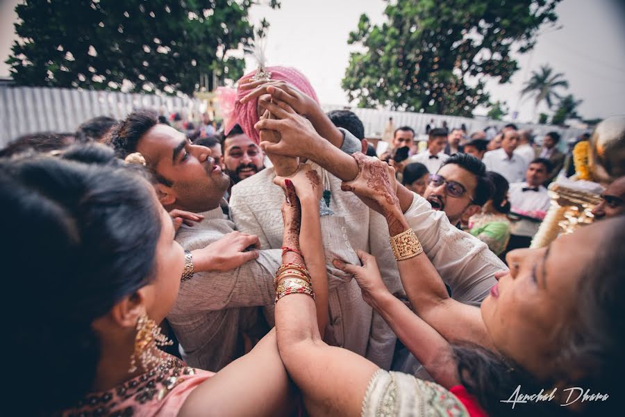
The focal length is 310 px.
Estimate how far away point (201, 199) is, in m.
0.80
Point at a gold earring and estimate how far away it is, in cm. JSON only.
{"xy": [147, 344], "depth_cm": 46.1}
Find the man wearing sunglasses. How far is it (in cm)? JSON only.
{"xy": [459, 187], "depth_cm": 102.1}
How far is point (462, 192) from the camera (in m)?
1.02
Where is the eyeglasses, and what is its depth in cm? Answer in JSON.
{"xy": [448, 186], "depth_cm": 103.2}
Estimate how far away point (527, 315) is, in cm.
42.8
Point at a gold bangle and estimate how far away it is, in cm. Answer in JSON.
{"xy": [292, 275], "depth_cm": 55.9}
